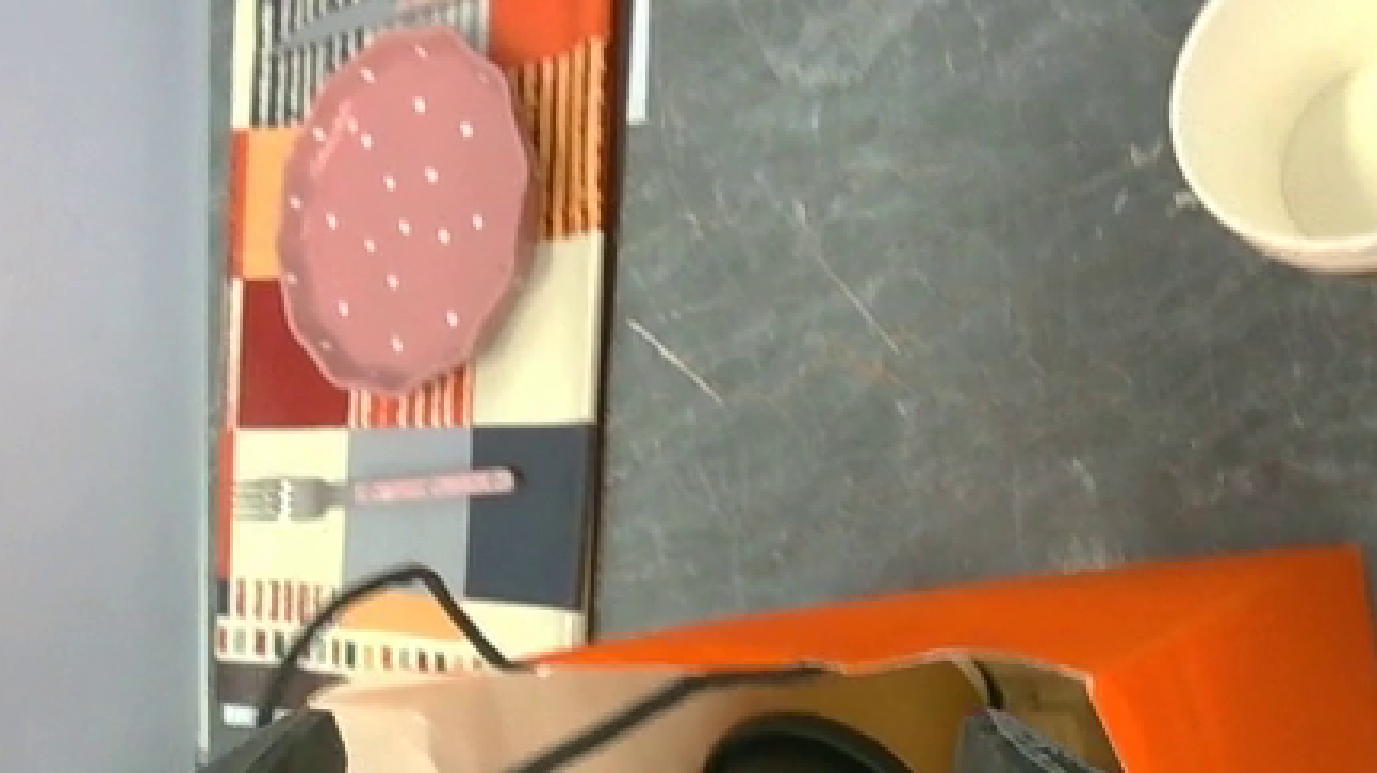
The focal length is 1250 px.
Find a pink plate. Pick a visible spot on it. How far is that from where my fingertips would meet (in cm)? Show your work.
Where the fingertips would meet: pixel (645, 739), depth ≈ 14.9 cm
Pink plate: pixel (413, 206), depth ≈ 67.5 cm
Ahead = object depth - fingertip depth = 67.5 - 14.9 = 52.6 cm
Right of the fingertips ≈ -13.2 cm
Down from the fingertips ≈ -21.5 cm
Total distance = √(ahead² + right² + down²) = √(52.6² + (-13.2)² + (-21.5)²) = 58.3 cm
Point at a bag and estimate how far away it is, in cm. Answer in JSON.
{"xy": [643, 755], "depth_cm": 40.3}
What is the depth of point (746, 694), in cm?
42.4
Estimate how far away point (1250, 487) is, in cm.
43.9
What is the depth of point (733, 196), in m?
0.57
